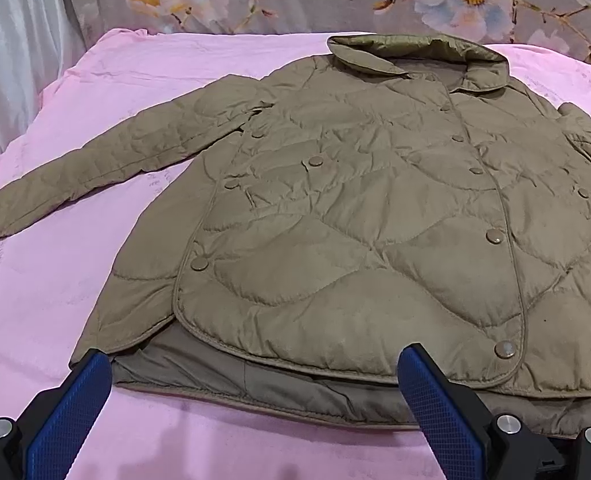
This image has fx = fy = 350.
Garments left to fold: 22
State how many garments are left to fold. There are 22 garments left to fold.
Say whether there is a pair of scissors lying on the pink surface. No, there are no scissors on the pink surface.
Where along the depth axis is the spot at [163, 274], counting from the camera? 24.7 cm
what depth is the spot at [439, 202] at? 25.0 cm
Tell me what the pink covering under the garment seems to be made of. The pink covering seems to be made of fabric.
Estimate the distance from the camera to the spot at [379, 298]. 19.7 cm
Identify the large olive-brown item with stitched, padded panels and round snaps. It is a quilted jacket.
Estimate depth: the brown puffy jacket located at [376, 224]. 24.4 cm
